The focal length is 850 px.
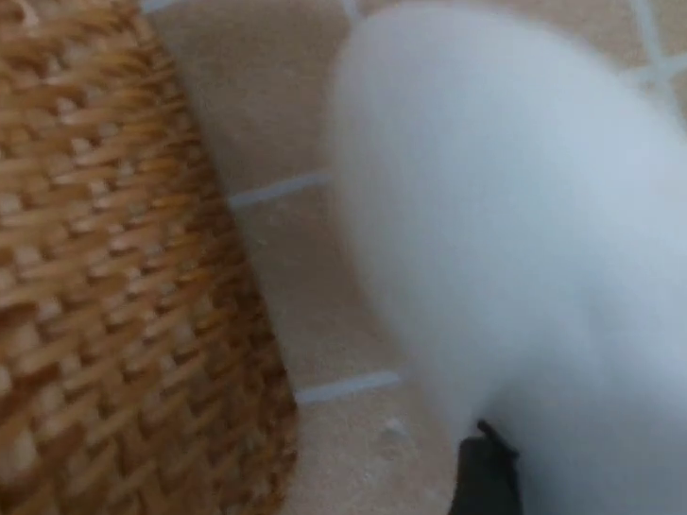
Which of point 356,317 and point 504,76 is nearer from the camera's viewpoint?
point 504,76

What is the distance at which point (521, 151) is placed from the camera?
4.50 inches

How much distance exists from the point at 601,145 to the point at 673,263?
0.018 m

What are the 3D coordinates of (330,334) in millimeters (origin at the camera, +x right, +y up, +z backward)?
(-3, -15, -167)

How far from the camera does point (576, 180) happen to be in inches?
4.39

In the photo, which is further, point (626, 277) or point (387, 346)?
point (387, 346)

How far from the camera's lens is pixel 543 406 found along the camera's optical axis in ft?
0.362

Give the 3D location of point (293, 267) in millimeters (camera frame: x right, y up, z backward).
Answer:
(-10, -2, -168)

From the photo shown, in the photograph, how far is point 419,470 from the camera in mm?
164

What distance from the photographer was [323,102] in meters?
0.166

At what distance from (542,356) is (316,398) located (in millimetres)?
68

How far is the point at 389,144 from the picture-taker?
0.126 m

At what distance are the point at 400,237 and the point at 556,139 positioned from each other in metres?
0.027

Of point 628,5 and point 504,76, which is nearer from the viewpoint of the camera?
point 504,76

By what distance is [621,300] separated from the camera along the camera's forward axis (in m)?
0.107

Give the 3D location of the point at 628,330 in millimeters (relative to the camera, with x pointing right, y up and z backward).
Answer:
(36, -9, -106)

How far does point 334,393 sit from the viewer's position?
0.168 metres

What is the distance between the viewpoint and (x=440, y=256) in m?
0.120

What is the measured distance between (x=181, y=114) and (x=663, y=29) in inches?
3.52

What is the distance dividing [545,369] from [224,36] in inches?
3.79

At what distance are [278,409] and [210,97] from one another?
6.2 centimetres
